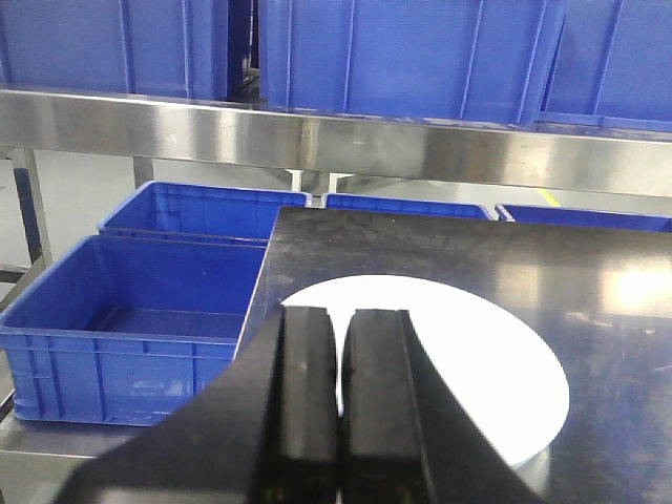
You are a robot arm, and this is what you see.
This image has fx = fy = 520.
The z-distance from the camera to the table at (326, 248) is 0.491 metres.
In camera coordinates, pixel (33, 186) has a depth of 1.154 metres.
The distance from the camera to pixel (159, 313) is 1.081 metres.
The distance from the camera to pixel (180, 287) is 1.069 metres.
